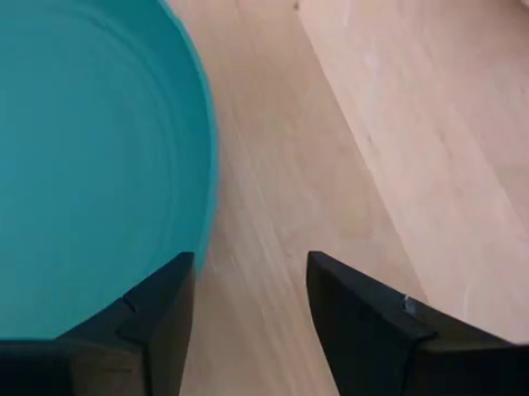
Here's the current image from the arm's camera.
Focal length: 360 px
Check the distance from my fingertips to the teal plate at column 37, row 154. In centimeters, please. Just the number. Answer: 11.8
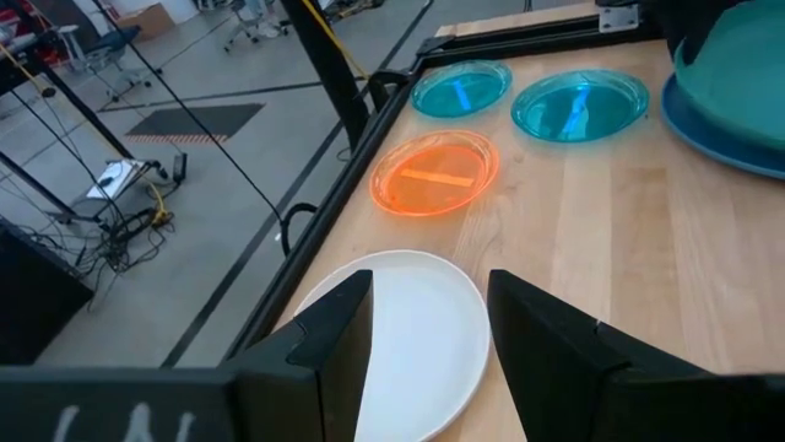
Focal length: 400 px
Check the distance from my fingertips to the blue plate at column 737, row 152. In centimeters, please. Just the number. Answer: 40.2
